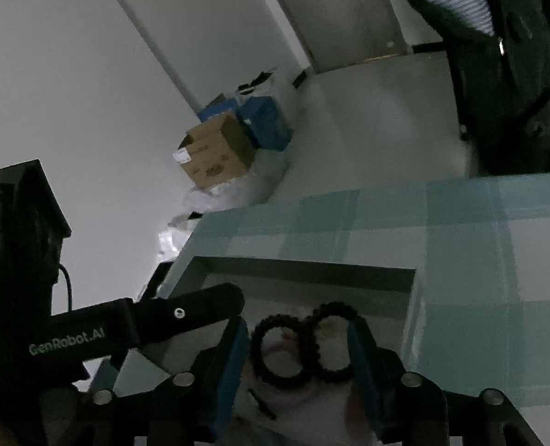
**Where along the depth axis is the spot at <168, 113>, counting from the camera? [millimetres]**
1137 millimetres.

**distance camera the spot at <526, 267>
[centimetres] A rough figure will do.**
14 centimetres.

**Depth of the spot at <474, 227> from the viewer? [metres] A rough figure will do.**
0.19 metres.

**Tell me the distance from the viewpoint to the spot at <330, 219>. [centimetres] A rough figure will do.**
28 centimetres.

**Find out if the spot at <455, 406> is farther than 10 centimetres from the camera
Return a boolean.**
False

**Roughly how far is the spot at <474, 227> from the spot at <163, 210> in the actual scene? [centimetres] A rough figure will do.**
112 centimetres.

